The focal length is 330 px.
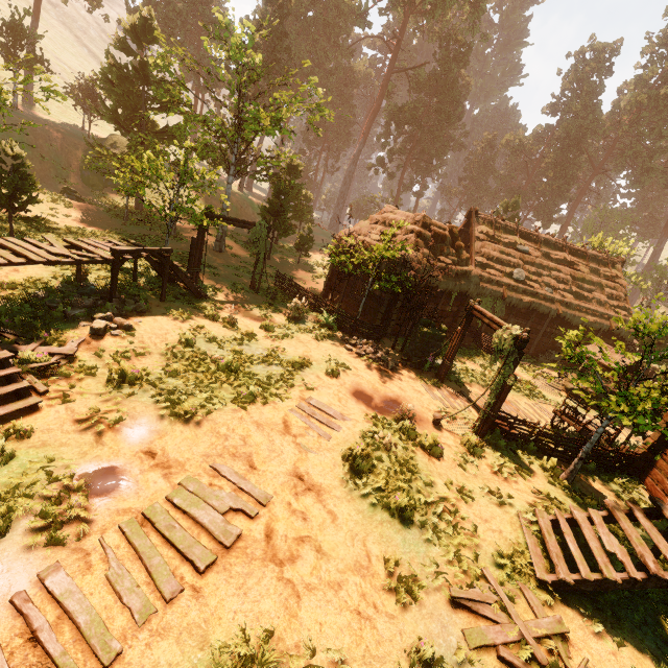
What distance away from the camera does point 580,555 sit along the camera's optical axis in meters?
6.47

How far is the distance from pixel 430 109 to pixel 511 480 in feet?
181

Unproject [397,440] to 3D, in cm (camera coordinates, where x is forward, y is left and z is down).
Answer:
(892, -169, 286)

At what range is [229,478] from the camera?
659 cm

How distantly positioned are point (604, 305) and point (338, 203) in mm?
38760

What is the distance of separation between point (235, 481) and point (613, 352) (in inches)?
756

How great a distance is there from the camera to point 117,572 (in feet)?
15.3

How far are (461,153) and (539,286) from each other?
220ft

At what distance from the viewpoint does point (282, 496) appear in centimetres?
658

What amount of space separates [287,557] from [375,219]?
58.1ft

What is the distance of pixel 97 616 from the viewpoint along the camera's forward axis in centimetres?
416

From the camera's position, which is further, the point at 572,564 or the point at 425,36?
the point at 425,36

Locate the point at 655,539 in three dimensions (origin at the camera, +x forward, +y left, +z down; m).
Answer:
(6.18, -5.96, 3.80)

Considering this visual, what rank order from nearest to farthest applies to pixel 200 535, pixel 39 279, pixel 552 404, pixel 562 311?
pixel 200 535 < pixel 39 279 < pixel 552 404 < pixel 562 311

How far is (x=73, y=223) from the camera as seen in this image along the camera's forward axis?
20.0 metres

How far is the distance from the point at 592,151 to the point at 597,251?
1736 inches

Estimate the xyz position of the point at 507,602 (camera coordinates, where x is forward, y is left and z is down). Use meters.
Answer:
(5.72, -2.98, 4.60)

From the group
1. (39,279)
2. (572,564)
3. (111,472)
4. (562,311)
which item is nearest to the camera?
(111,472)

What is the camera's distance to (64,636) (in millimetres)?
3961

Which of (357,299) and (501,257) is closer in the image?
(357,299)

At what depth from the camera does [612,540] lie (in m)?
6.50

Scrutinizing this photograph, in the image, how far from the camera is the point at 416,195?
180ft

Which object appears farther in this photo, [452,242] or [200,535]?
[452,242]
